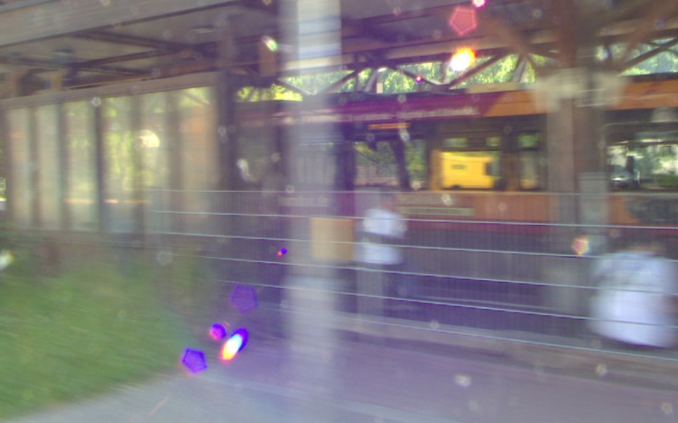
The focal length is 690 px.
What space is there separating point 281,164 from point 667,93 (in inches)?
342

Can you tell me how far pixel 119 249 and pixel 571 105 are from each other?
502 cm

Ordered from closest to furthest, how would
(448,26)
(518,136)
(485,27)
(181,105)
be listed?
1. (485,27)
2. (181,105)
3. (448,26)
4. (518,136)

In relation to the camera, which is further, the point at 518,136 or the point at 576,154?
the point at 518,136

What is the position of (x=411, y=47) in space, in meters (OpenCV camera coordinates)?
(0.95, -2.05, 8.79)

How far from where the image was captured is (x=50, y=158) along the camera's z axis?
28.3 feet

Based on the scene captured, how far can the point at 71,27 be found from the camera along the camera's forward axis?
23.6ft

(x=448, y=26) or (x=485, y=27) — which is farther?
(x=448, y=26)

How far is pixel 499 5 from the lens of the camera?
22.6 ft

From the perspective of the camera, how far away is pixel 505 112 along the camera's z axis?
14472mm

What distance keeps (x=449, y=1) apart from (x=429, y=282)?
6160 millimetres

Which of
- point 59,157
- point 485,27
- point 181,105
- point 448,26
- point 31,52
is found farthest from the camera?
point 31,52

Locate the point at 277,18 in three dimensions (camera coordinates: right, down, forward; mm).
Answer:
(-651, -1958, 7118)

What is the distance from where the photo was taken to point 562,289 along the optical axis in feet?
37.4

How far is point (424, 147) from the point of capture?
17425mm

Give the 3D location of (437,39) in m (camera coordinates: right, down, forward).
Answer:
(1.23, -2.07, 8.43)

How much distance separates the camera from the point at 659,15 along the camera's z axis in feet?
19.2

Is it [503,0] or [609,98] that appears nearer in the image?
[609,98]

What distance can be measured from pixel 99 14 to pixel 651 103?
10.3m

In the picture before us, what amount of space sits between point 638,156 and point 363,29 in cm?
1000

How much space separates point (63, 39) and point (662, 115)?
1048 centimetres

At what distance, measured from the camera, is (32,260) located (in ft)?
24.6

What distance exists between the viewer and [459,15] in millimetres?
6827
